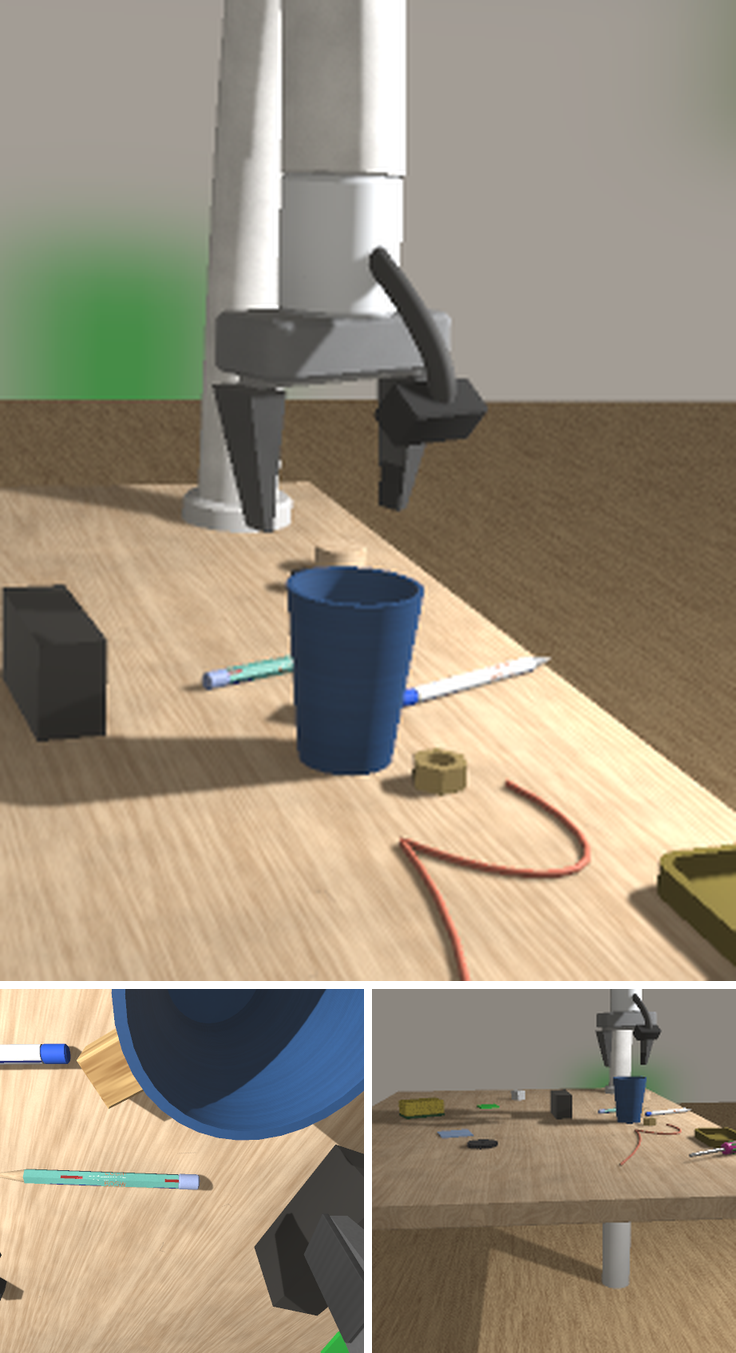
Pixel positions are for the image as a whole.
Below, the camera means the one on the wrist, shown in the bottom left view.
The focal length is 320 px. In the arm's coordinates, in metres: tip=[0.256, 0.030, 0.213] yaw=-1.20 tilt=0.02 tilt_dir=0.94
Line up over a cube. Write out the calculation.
Cube: pixel (108, 1070)
Where the gripper would land: (154, 1084)
Error right in the image ≈ -0.021 m
Error up in the image ≈ 0.017 m
Image right, in the arm's axes = (cos(yaw), sin(yaw)) = (cos(-1.20), sin(-1.20)) = (0.362, -0.932)
Image up, in the arm's axes = (-sin(yaw), cos(yaw)) = (0.932, 0.362)
Move = error right × image right + error up × image up = -0.021 × (0.362, -0.932) + 0.017 × (0.932, 0.362) = (0.008, 0.026) m
Target = tip + move = (0.256, 0.030) + (0.008, 0.026) = (0.264, 0.056) m
Length of the move = √(0.008² + 0.026²) = 0.027 m
Lined up before moving (within 0.02 m)? 0.027 ≥ 0.02, so no
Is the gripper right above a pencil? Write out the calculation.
Pencil: pixel (103, 1178)
Where the gripper would land: (154, 1084)
Error right in the image ≈ -0.033 m
Error up in the image ≈ -0.059 m
Image right, in the arm's axes = (cos(yaw), sin(yaw)) = (cos(-1.20), sin(-1.20)) = (0.362, -0.932)
Image up, in the arm's axes = (-sin(yaw), cos(yaw)) = (0.932, 0.362)
Move = error right × image right + error up × image up = -0.033 × (0.362, -0.932) + (-0.059) × (0.932, 0.362) = (-0.067, 0.009) m
Target = tip + move = (0.256, 0.030) + (-0.067, 0.009) = (0.189, 0.039) m
Length of the move = √((-0.067)² + 0.009²) = 0.068 m
Lined up (within 0.02 m)? 0.068 ≥ 0.02, so no
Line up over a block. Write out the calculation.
Block: pixel (332, 1194)
Where the gripper would land: (154, 1084)
Error right in the image ≈ 0.109 m
Error up in the image ≈ -0.057 m
Image right, in the arm's axes = (cos(yaw), sin(yaw)) = (cos(-1.20), sin(-1.20)) = (0.362, -0.932)
Image up, in the arm's axes = (-sin(yaw), cos(yaw)) = (0.932, 0.362)
Move = error right × image right + error up × image up = 0.109 × (0.362, -0.932) + (-0.057) × (0.932, 0.362) = (-0.014, -0.122) m
Target = tip + move = (0.256, 0.030) + (-0.014, -0.122) = (0.242, -0.092) m
Length of the move = √((-0.014)² + (-0.122)²) = 0.123 m
Lined up before moving (within 0.02 m)? 0.123 ≥ 0.02, so no
